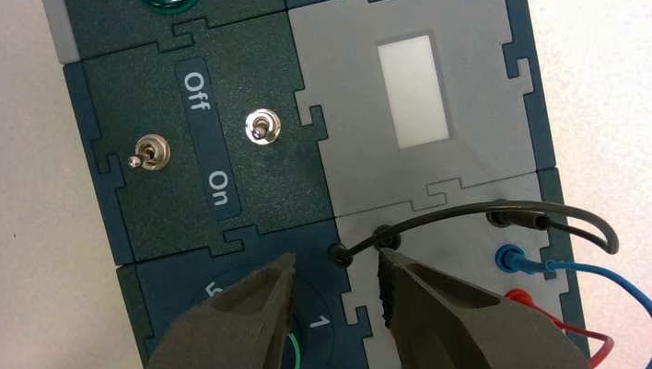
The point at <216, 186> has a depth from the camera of 18.6 centimetres.
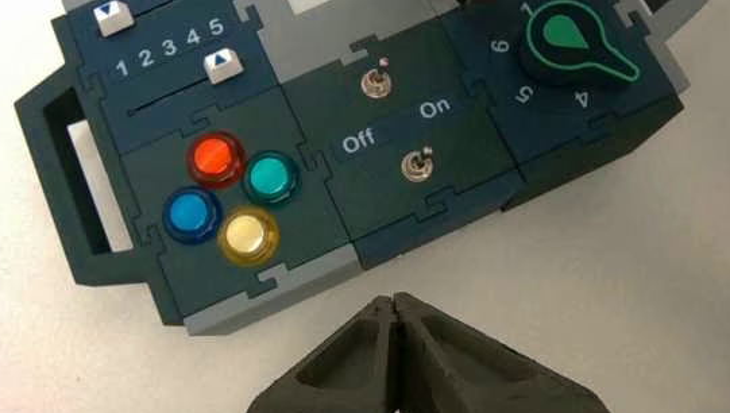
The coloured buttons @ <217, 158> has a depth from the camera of 32.0 centimetres.
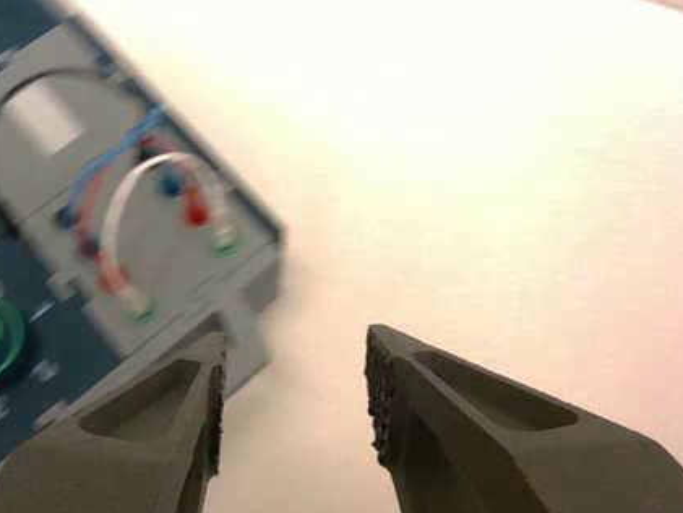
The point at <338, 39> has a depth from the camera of 52.8 centimetres.
